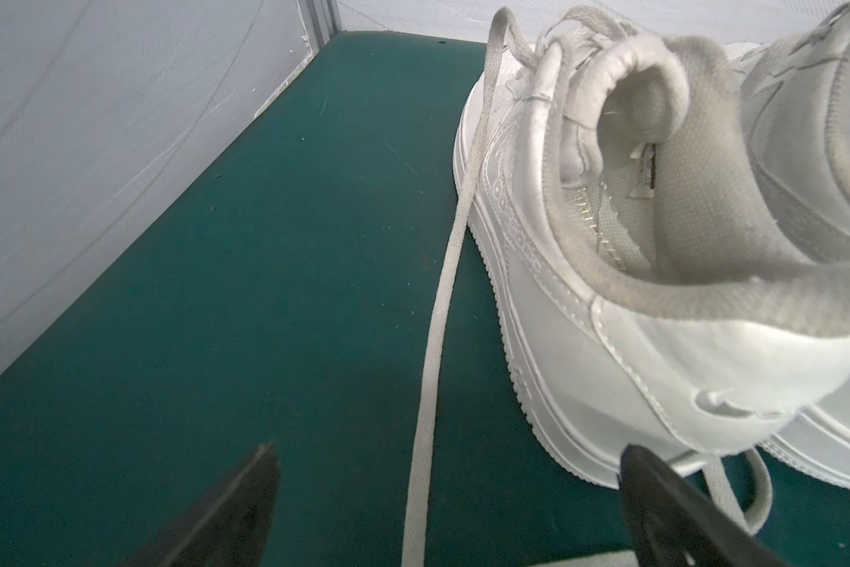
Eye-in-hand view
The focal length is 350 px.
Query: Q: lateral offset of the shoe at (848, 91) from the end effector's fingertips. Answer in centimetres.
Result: right 13.1 centimeters
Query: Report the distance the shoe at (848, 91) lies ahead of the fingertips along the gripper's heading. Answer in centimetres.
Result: 6.6 centimeters
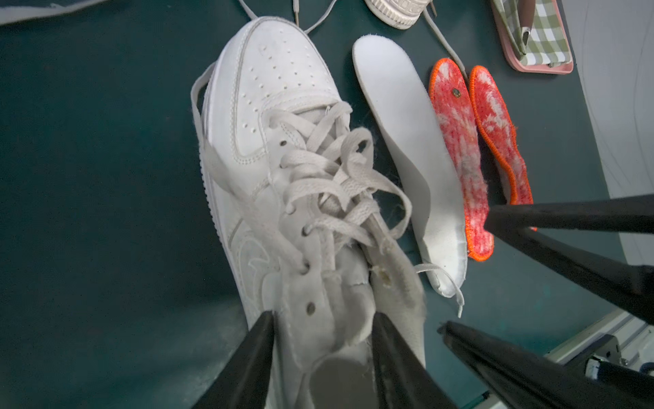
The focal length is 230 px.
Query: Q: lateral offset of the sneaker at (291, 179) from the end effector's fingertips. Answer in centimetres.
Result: left 1.5 centimeters
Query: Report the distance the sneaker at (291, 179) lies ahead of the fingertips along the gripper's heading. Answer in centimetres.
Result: 3.8 centimeters
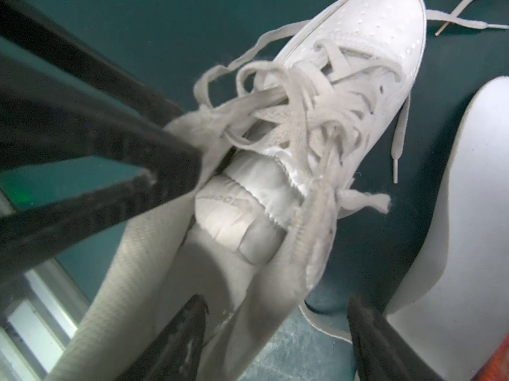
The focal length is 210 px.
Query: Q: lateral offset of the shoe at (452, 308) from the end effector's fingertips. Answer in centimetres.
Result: right 12.1 centimeters
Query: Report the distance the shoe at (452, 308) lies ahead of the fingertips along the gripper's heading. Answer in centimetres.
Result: 3.8 centimeters
